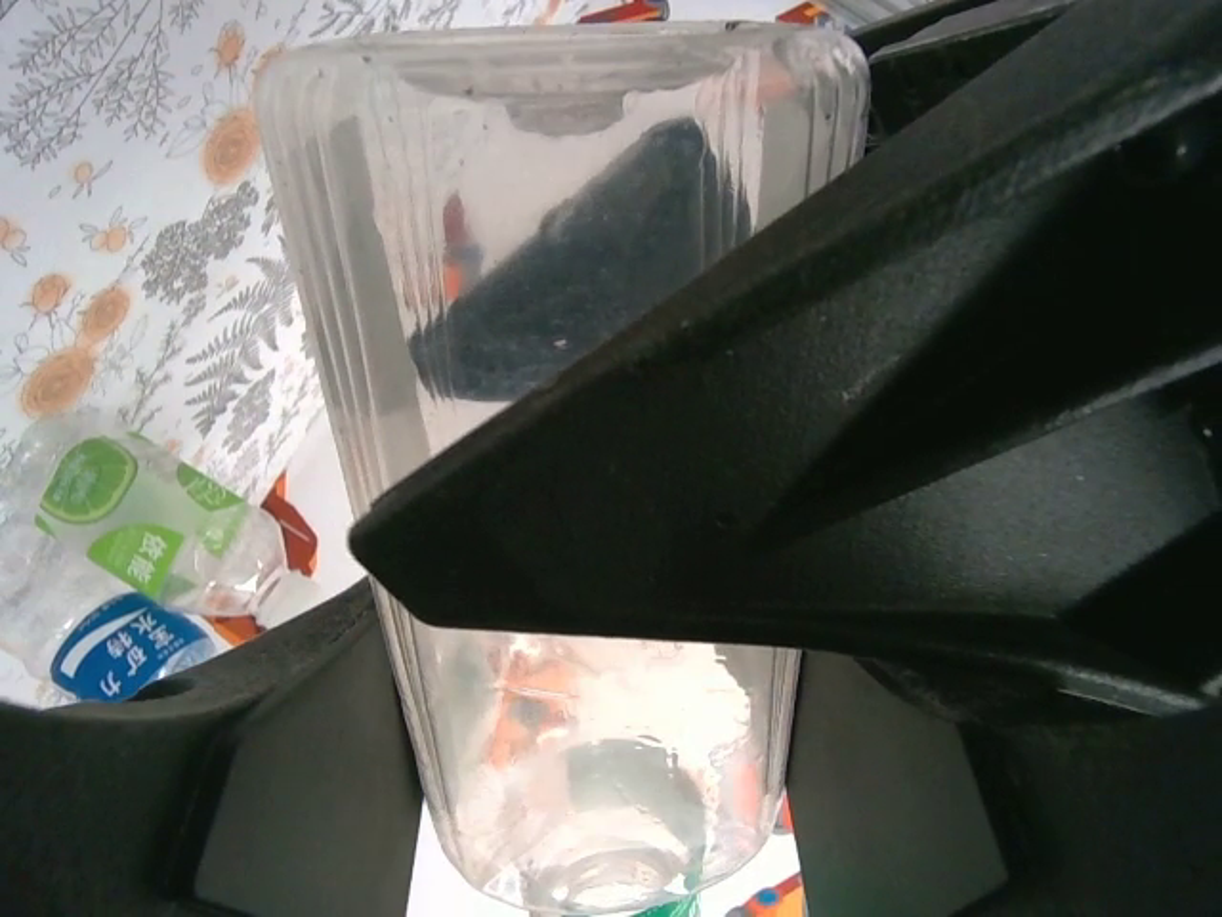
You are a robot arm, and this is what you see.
From the image, the width of the green label @ <138, 553> is estimated at 0.035 m.
Measured from the camera, the green label @ <138, 553> is 0.368 m away.
A string stretched from the bottle @ <96, 486> to the green label @ <138, 553> would measure 0.038 m.
